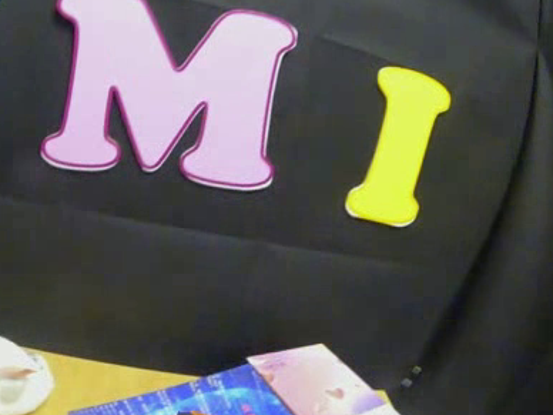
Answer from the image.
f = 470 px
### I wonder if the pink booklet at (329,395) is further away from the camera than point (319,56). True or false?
False.

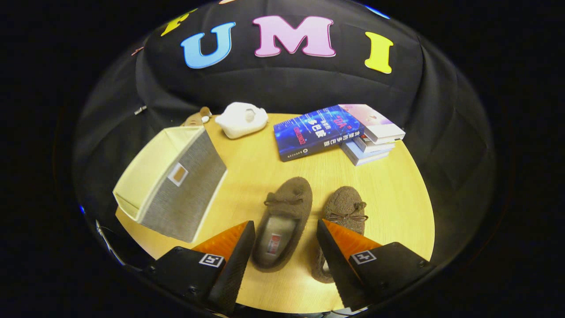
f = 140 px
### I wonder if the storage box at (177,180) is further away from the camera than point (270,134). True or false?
False.

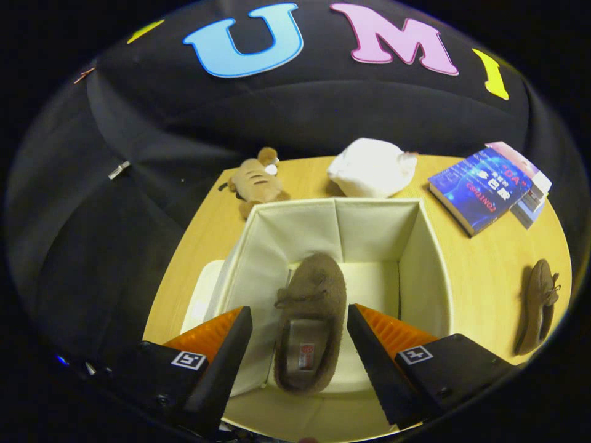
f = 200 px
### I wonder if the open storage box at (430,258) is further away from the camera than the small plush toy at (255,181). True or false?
False.

